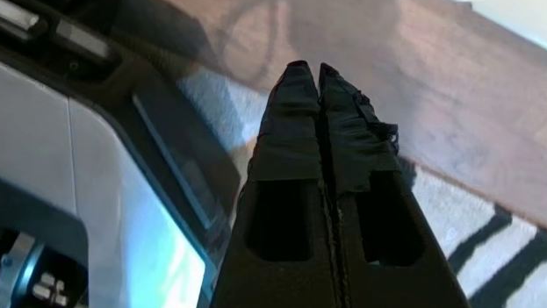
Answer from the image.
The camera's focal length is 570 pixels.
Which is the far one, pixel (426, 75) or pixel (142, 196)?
Pixel (426, 75).
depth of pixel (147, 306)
443 mm.
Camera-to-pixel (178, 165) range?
398 mm.
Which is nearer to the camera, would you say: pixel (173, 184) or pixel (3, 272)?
Pixel (173, 184).
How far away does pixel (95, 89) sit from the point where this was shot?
350 mm.
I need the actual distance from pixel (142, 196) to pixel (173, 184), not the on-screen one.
25 mm.
